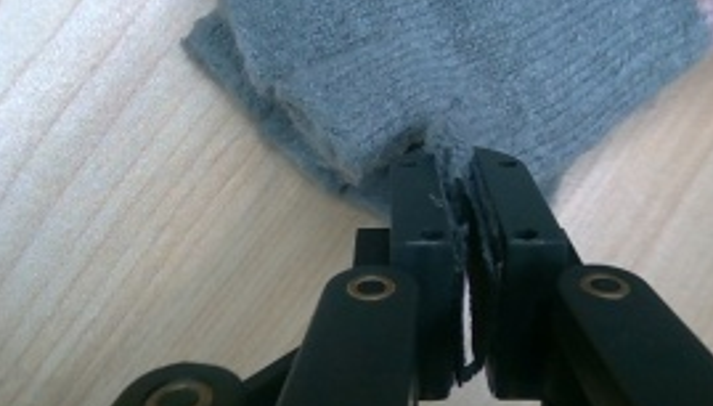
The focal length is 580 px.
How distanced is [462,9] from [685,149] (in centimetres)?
7.6

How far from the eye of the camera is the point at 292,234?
13.6 centimetres

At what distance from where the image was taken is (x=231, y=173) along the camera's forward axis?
0.135 meters

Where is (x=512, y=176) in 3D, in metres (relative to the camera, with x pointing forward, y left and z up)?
(0.096, -0.027, 0.005)

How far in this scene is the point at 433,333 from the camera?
8.5cm

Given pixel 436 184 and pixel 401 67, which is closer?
pixel 436 184

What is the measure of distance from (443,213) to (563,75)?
6.5 cm

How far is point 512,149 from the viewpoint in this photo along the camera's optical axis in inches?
5.20

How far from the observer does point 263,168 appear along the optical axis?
13.6 cm

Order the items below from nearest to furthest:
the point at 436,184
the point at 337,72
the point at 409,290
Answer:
1. the point at 409,290
2. the point at 436,184
3. the point at 337,72

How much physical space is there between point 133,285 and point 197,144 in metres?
0.034

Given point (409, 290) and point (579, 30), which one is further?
point (579, 30)

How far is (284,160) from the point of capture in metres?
0.137

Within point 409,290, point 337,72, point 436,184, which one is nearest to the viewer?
point 409,290

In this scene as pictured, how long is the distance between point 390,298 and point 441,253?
0.012 m

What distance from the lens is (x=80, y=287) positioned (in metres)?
0.129

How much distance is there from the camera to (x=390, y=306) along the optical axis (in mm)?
73

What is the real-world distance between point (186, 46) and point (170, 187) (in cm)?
3.2

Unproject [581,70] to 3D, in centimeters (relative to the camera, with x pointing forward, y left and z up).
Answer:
(13.3, -5.4, 3.2)

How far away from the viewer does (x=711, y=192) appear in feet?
0.496

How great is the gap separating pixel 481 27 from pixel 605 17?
0.104 ft

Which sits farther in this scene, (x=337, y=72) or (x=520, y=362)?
(x=337, y=72)

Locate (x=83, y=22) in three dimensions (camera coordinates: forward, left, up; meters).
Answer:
(0.134, 0.060, 0.040)
